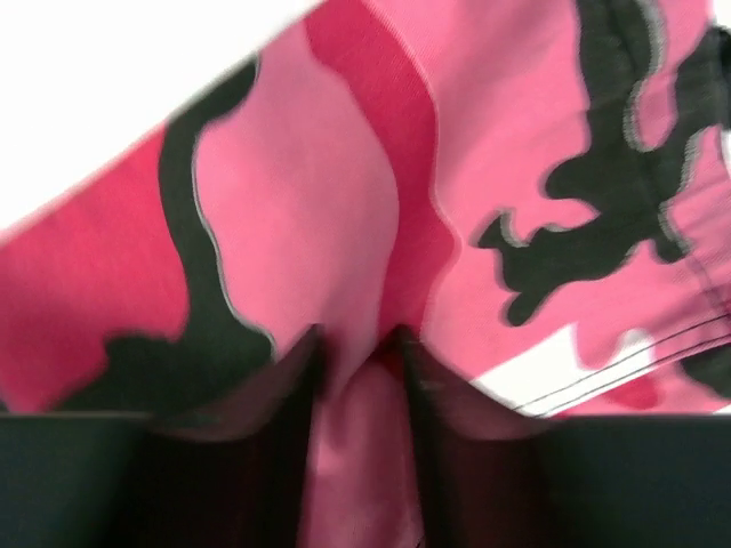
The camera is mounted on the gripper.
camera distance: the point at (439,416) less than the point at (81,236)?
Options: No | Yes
Yes
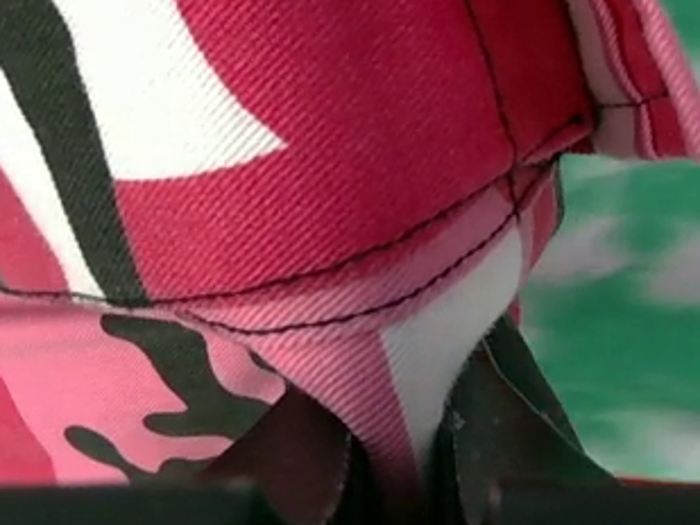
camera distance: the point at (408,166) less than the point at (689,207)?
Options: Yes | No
Yes
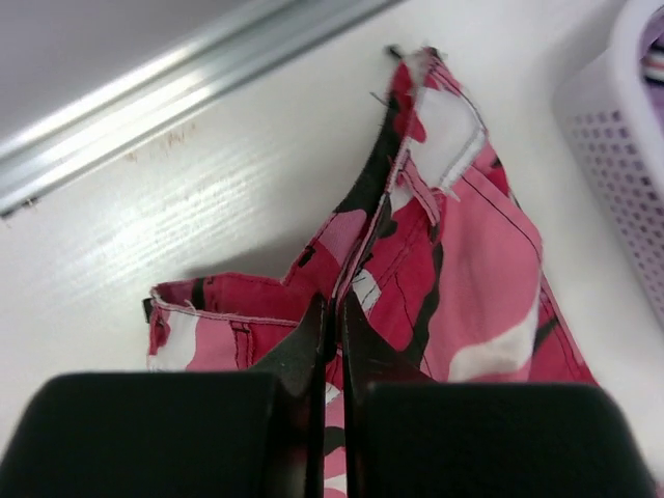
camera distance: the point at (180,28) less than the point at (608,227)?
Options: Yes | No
Yes
